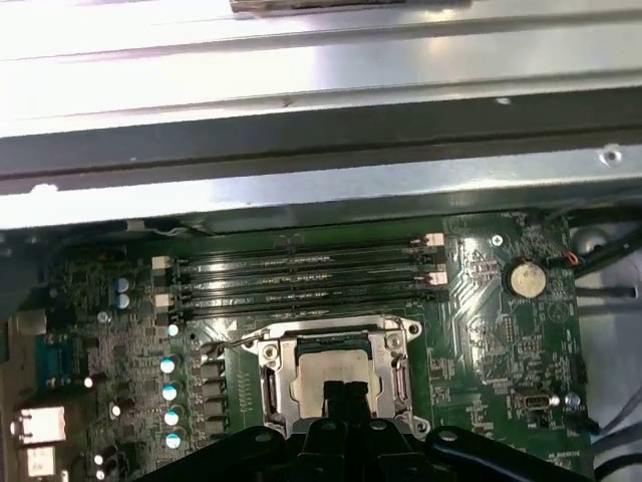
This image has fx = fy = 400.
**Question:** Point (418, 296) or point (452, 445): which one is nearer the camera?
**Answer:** Point (452, 445)

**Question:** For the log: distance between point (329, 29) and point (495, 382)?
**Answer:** 240mm

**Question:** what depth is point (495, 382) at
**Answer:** 226mm

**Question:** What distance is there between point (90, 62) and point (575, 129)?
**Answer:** 284mm

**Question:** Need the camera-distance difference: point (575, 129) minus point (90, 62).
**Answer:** -176mm

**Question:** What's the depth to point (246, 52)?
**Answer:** 259mm

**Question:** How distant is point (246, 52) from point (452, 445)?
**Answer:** 250mm

